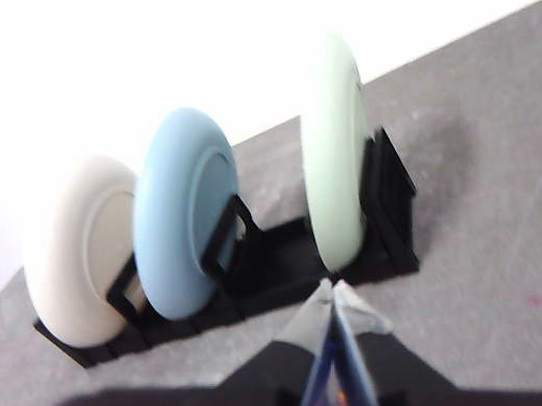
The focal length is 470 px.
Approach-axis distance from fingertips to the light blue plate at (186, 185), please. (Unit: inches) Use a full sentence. The axial distance from the jaws to the light blue plate is 10.0 inches.
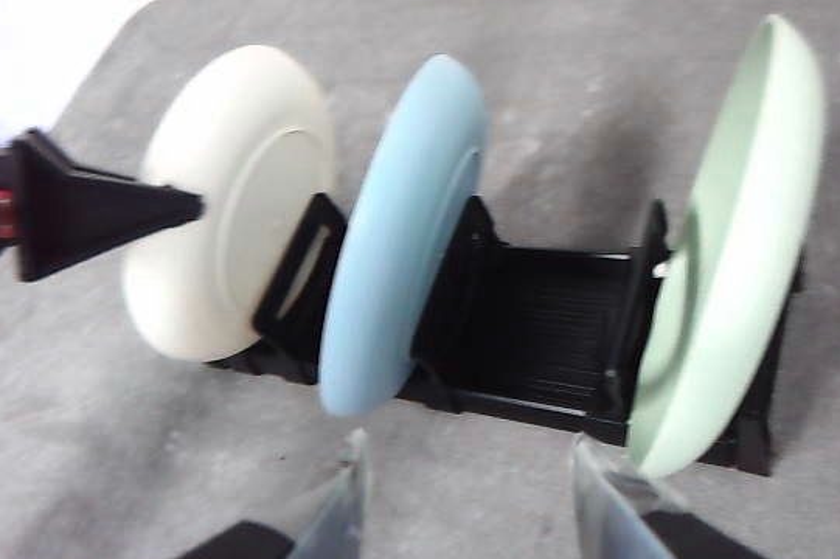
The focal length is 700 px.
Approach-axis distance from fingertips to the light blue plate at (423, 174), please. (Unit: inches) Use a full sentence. The axial distance from the jaws to the light blue plate is 7.3 inches.
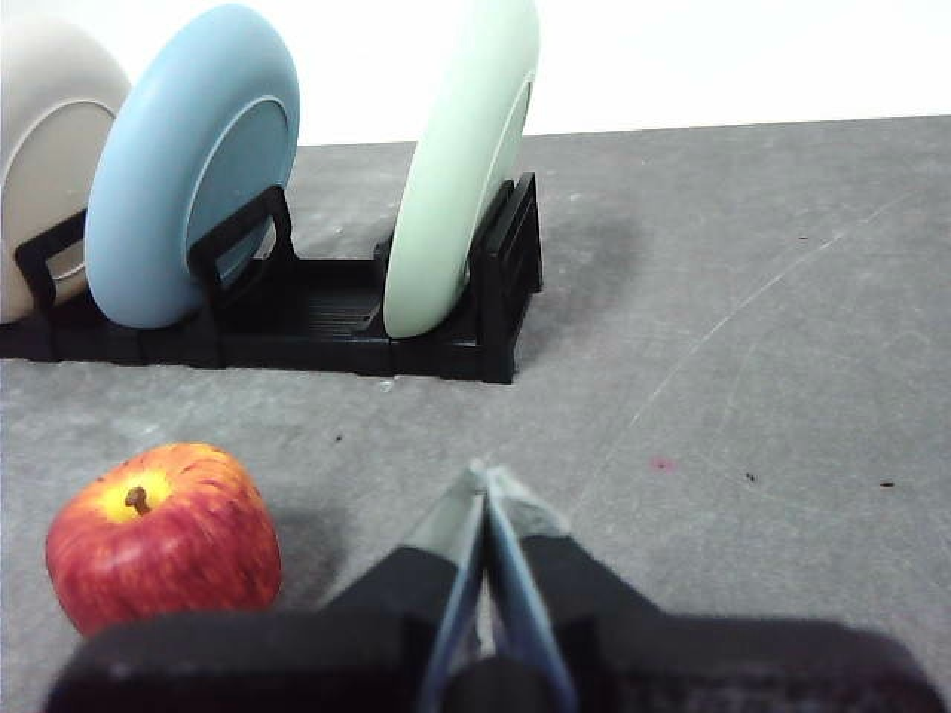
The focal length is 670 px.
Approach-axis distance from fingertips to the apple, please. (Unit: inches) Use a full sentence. The axial distance from the jaws to the apple is 2.5 inches.
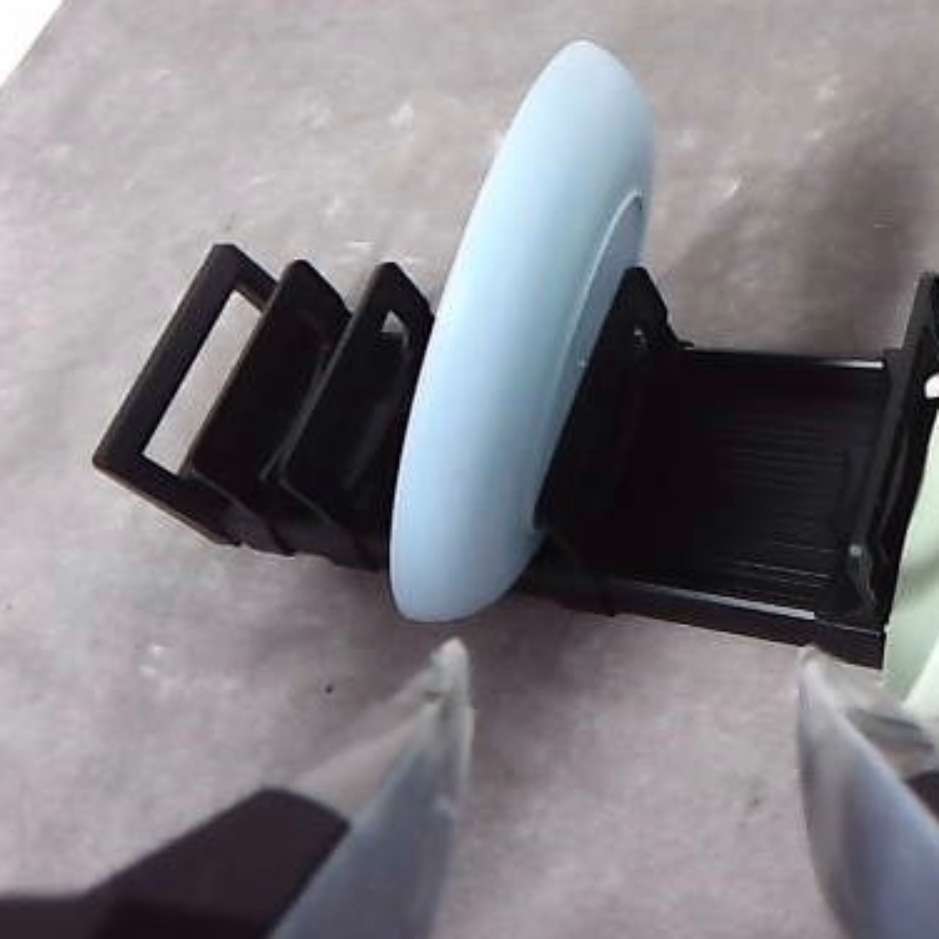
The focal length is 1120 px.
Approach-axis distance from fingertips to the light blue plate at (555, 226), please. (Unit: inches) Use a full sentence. The axial distance from the jaws to the light blue plate is 7.3 inches.
